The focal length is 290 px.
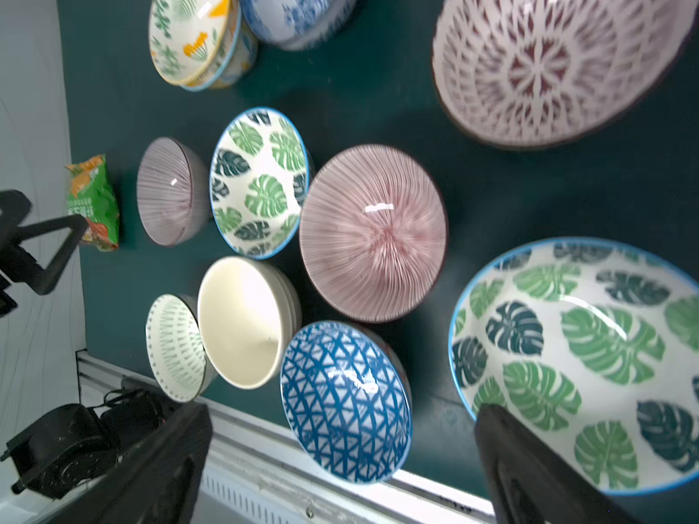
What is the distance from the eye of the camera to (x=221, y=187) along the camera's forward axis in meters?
0.29

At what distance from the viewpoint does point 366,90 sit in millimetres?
262

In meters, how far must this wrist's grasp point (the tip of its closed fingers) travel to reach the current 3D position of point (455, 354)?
0.12

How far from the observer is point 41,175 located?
0.54 metres

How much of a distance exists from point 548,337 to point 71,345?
817 millimetres

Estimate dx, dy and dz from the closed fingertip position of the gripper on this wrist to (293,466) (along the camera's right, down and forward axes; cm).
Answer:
(-5.7, 16.0, 22.7)

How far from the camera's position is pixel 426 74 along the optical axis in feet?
0.79

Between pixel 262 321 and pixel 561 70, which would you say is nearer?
pixel 561 70

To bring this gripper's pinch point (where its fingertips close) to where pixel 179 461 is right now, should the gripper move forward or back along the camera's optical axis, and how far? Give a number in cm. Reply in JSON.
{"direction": "back", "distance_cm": 1.8}

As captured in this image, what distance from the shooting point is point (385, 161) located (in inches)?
8.49

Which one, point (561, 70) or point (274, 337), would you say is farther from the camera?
point (274, 337)

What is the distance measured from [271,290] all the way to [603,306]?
0.23 metres

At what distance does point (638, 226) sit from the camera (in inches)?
7.56

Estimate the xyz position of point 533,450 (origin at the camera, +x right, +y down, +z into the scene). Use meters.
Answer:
(0.045, 0.043, 0.076)

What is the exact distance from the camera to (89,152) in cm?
50.4

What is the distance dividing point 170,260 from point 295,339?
27.6 cm

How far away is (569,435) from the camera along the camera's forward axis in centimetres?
18.9

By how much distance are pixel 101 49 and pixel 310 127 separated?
0.48 meters

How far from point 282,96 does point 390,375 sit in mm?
276

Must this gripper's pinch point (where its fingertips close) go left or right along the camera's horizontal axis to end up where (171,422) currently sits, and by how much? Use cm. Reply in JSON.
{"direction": "left", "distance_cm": 4.4}

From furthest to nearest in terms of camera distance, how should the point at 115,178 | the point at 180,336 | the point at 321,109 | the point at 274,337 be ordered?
the point at 115,178
the point at 180,336
the point at 274,337
the point at 321,109

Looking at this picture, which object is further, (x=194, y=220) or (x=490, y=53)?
(x=194, y=220)

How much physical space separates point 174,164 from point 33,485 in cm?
37.1

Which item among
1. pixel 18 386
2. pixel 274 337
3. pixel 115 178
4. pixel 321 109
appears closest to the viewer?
pixel 321 109

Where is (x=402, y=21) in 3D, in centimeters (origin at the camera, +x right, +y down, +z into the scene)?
(4.3, -18.7, 24.6)

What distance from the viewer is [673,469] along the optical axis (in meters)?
0.15

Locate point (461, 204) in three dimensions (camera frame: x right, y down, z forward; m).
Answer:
(0.086, -0.042, 0.235)
